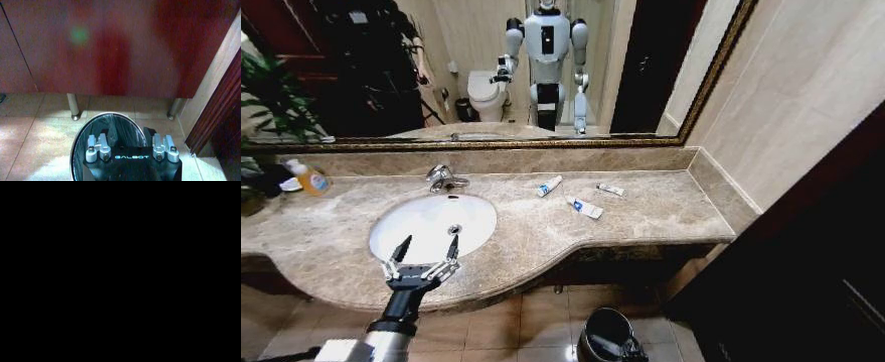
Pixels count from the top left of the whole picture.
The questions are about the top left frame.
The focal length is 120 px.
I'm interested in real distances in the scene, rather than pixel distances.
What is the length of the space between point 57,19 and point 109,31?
0.563 feet

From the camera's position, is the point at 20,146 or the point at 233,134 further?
the point at 20,146

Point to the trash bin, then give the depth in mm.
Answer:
(81, 138), 387 mm

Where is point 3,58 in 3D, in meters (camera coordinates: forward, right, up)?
(0.466, -0.453, 0.099)

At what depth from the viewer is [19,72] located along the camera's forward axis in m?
0.502

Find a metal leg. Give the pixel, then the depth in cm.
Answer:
(73, 107), 68.2 cm

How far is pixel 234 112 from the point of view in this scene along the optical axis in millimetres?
458

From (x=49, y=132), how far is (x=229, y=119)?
84.8 cm

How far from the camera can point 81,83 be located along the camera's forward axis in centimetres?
54.6

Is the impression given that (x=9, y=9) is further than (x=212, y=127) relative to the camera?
No

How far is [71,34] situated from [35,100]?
55.4 cm

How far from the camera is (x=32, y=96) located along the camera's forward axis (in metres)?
0.806

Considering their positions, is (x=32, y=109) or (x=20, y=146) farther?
(x=32, y=109)

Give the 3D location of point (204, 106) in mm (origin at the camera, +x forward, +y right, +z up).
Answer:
(541, 366, -43)

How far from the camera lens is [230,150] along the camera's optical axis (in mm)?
554

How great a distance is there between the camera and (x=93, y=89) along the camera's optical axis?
567 millimetres

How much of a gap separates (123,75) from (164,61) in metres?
0.175

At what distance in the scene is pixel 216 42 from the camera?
1.497 feet

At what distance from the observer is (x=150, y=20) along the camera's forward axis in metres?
0.410
